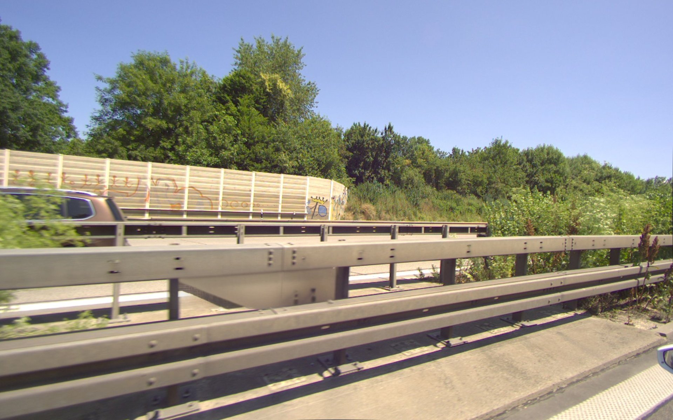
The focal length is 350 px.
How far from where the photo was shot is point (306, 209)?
24.9 meters

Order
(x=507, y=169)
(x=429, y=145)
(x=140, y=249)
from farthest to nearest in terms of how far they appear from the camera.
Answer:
(x=507, y=169) → (x=429, y=145) → (x=140, y=249)

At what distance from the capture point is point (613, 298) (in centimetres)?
561

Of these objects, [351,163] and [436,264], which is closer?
[436,264]

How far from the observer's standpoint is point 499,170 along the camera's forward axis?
47484mm

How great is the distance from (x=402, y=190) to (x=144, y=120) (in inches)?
949

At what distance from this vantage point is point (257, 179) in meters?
22.9

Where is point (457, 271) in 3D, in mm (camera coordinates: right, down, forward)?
(2381, 1142, 6917)

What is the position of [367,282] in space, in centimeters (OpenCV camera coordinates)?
(50, 121, 617)

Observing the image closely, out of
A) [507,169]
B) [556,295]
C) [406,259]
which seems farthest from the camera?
[507,169]

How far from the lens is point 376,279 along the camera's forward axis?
6524 mm

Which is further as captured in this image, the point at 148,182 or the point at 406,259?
the point at 148,182

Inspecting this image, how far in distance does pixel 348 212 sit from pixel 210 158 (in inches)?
480

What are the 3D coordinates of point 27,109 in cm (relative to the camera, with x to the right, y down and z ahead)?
(-2841, -908, 3145)

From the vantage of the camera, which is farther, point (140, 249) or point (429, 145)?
point (429, 145)

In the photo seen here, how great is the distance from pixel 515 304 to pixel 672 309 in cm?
310

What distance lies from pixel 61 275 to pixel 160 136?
27136 mm

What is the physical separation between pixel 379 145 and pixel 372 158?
1.76 m

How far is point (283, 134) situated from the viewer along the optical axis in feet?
88.2

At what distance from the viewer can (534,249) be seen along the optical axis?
4284 millimetres

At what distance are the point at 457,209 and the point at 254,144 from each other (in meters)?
23.9

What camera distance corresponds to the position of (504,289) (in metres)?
3.51

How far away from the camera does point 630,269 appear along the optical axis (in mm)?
5228
